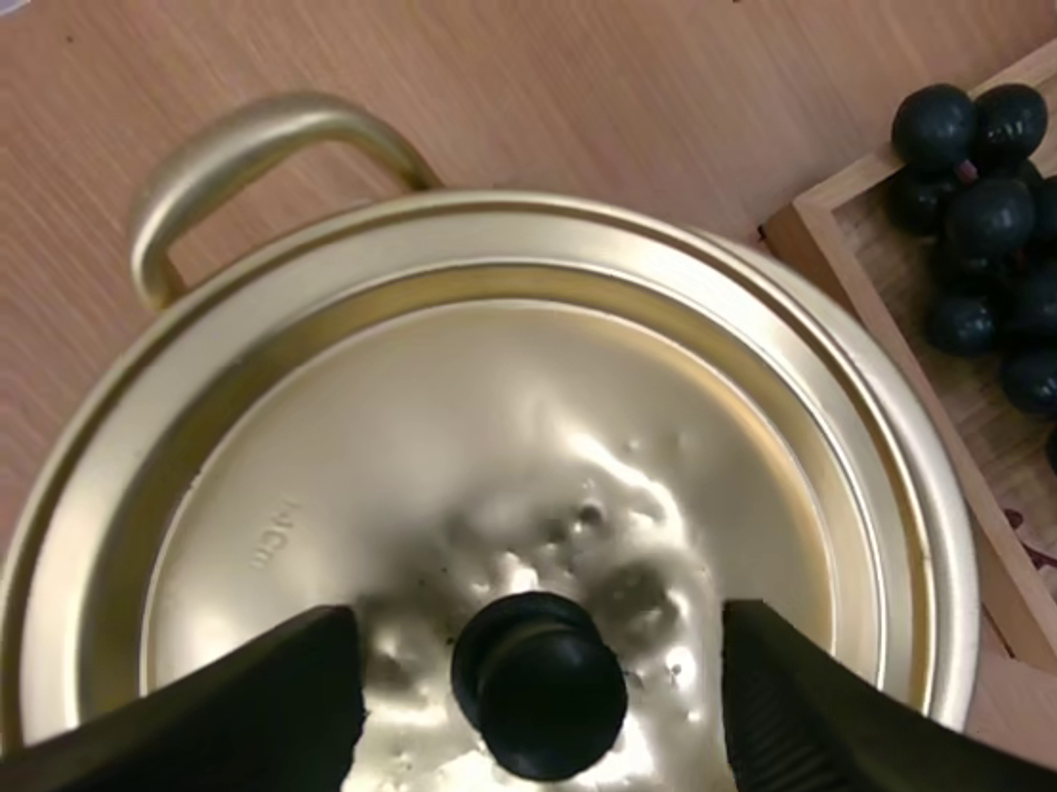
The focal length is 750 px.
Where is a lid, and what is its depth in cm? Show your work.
Pixel: (447, 401)
Edge pixels: (14, 550), (970, 555)
Apparent span = √((970 - 14)² + (555 - 550)²) = 956 px
Actual span ≈ 17.7 cm
Distance from the camera = focal length × actual span / apparent span = 750 × 17.7 / 956 = 13.9 cm
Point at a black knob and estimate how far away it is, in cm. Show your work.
Pixel: (537, 678)
Edge pixels: (475, 727), (603, 644)
Apparent span = √((603 - 475)² + (727 - 644)²) = 153 px
Actual span ≈ 2.3 cm
Distance from the camera = focal length × actual span / apparent span = 750 × 2.3 / 153 = 11.3 cm
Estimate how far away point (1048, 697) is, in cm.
24.3
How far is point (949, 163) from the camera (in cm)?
19.2
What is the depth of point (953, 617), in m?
0.16
